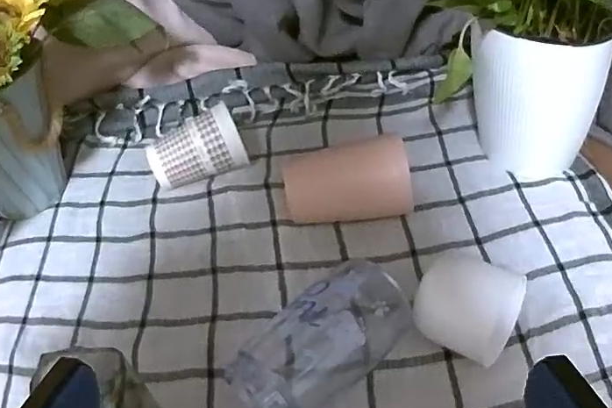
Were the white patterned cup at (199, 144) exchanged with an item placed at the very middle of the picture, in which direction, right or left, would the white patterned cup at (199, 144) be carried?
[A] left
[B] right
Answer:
B
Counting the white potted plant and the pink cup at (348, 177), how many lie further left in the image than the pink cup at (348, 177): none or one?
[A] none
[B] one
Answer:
A
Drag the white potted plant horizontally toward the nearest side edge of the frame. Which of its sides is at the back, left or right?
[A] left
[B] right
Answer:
A
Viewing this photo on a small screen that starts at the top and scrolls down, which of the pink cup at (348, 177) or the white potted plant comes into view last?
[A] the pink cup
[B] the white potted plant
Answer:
A
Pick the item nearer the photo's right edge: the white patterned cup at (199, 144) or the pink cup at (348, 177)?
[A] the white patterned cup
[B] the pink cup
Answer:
B
